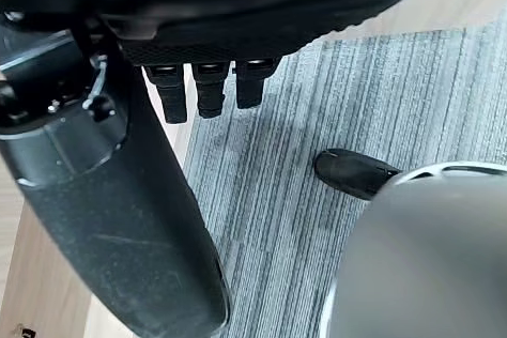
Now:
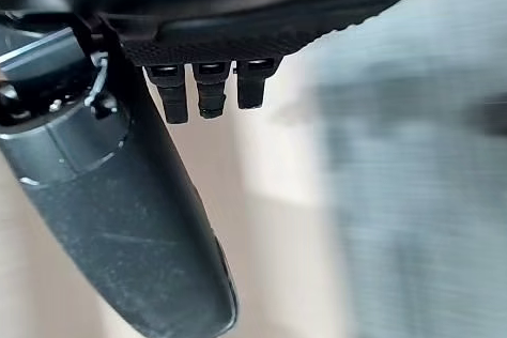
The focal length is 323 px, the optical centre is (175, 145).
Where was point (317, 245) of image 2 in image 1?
hidden
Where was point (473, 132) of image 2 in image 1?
[310, 175]
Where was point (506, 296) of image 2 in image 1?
[291, 316]
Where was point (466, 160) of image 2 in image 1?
[298, 197]
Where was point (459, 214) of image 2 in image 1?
[279, 239]
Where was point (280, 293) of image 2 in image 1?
hidden
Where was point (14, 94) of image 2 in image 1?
on the gripper
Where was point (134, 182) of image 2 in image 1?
on the gripper
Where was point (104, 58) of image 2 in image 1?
on the gripper
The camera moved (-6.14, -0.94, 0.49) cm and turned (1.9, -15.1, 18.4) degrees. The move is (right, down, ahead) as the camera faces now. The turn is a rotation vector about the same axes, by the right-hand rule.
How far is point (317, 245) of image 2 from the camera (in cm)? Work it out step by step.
In image 1: hidden, so can't triangulate
Estimated depth ≈ 56.2 cm
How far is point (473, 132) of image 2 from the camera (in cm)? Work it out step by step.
In image 1: (310, 175)
Lens distortion: small
Without the rotation = (310, 175) rotated by (-1.9, 15.1, -18.4) degrees = (429, 125)
Shift in x = 429 − 473 = -44 px
Pixels from centre = 429 − 175 = 254 px
Depth = (focal length × move right − pixels from centre × move ahead) / shift = (323 × (-6.14) − 254 × 0.49) / (-44) = (-1983.22 − 124.46) / (-44) = -2107.68 / (-44) = 47.9 cm
